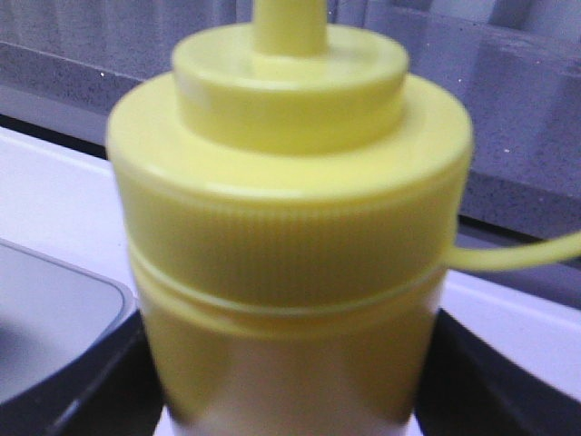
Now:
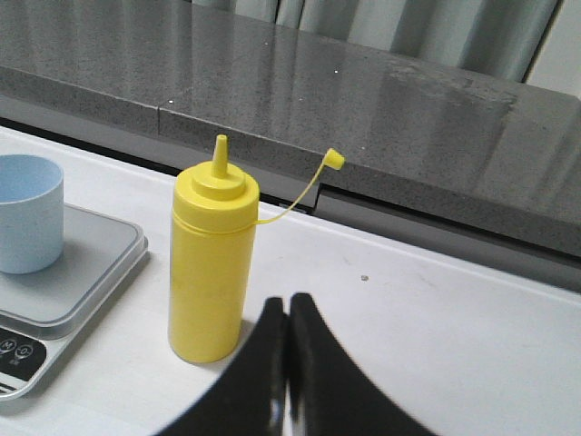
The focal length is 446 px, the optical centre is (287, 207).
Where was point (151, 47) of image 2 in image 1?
[179, 14]
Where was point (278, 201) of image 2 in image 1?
hidden
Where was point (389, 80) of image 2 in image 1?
[503, 55]
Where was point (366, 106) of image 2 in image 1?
[485, 88]
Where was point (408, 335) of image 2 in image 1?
out of view
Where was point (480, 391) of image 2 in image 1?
out of view
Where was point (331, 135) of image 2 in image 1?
hidden
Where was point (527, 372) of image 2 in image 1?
out of view
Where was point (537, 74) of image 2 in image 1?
out of view
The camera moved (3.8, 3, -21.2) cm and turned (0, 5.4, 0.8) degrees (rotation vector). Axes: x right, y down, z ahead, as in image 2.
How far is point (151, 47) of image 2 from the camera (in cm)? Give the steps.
In image 1: (179, 14)
Lens distortion: small
Corrected for the turn = (179, 14) rotated by (0, -5.4, -0.8) degrees = (131, 10)
Parallax in y = 10 - 47 = -37 px
Pixels from centre = 10 - 207 = -197 px
Depth = (focal length * move down - pixels from centre * move ahead) / parallax = (446 * 3 - (-197) * (-21.2)) / (-37) = (1338 - 4176.4) / (-37) = -2838.4 / (-37) = 76.7 cm
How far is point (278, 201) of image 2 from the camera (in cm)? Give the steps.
In image 1: hidden, so can't triangulate
Depth by eye ~ 61.2 cm
